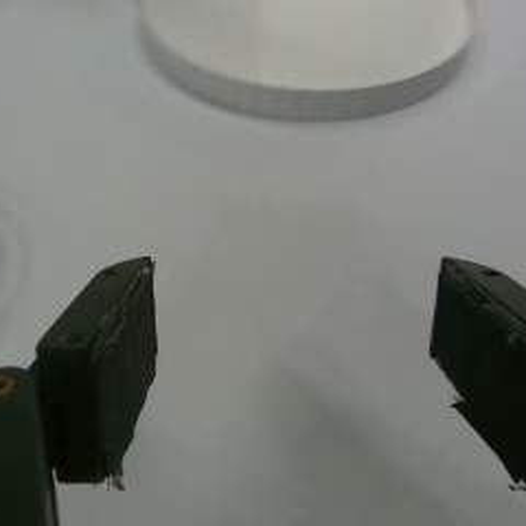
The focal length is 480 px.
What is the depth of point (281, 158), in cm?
19.7
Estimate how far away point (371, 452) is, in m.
0.132
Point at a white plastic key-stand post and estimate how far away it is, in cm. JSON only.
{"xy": [283, 60], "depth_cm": 21.4}
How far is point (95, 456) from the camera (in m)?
0.070
